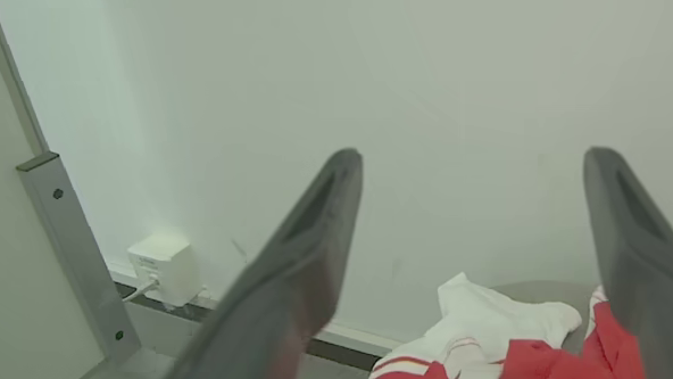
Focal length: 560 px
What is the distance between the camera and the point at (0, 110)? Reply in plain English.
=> I'd estimate 72.6 centimetres.
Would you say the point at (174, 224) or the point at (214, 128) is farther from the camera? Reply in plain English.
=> The point at (174, 224) is farther.
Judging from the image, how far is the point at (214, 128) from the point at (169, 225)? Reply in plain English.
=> ~21.2 centimetres
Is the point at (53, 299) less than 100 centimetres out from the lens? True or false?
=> true
